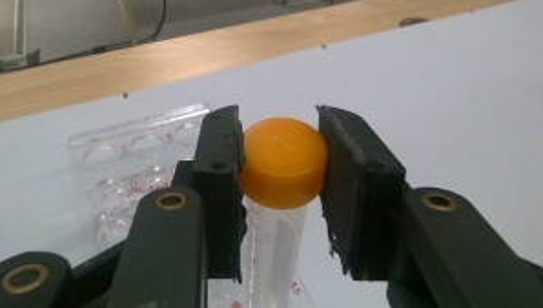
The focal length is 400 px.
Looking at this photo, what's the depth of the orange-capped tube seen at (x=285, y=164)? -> 0.097 metres
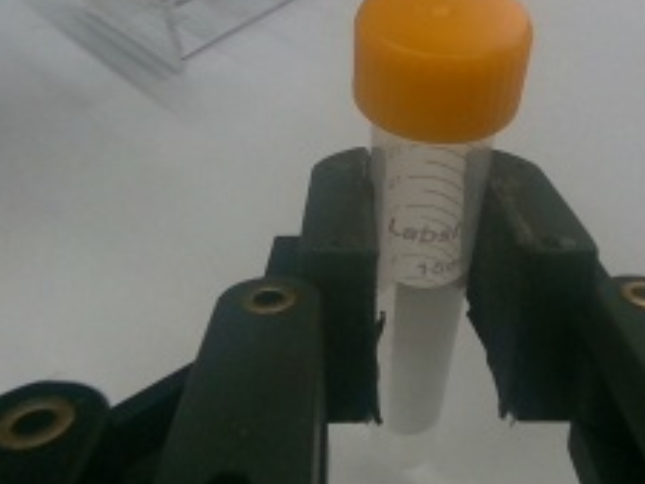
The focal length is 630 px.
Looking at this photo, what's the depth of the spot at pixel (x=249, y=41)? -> 0.296 metres
